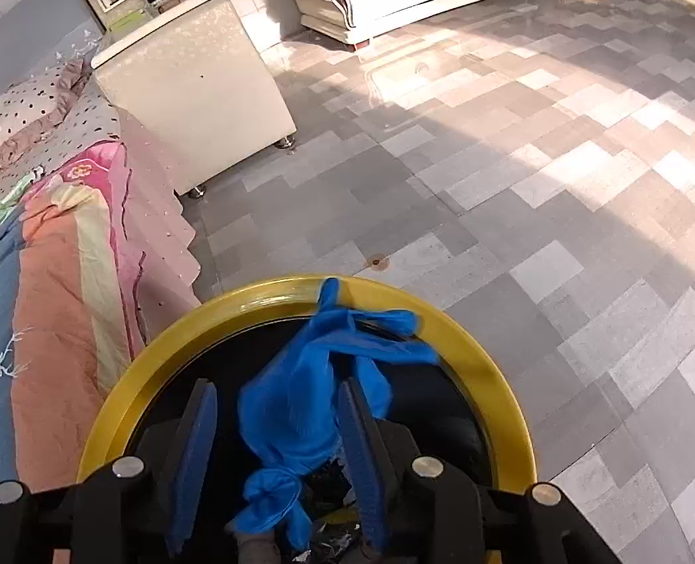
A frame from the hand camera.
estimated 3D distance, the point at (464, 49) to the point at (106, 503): 182.7 cm.
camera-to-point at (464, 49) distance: 147.3 cm.
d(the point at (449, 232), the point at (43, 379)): 85.7 cm.
